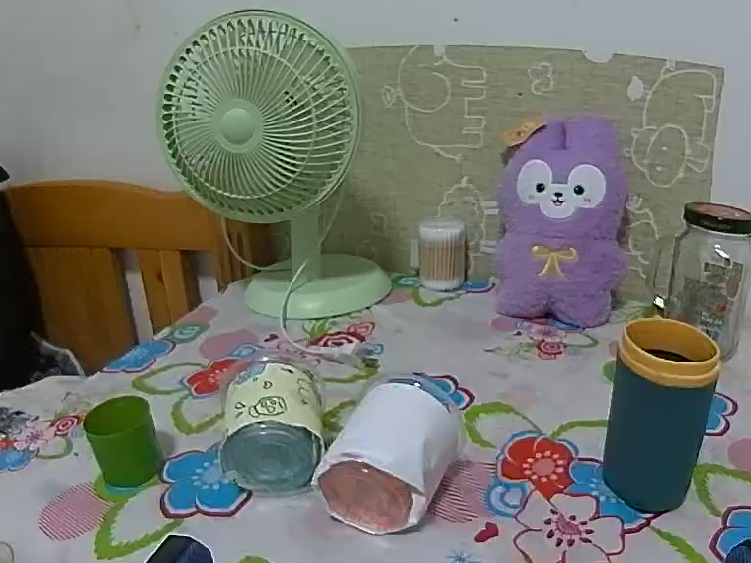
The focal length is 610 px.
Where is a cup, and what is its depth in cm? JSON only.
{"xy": [667, 365], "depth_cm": 31.9}
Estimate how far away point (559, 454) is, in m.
0.419
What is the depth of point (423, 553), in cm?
33.5
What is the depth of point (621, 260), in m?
0.609
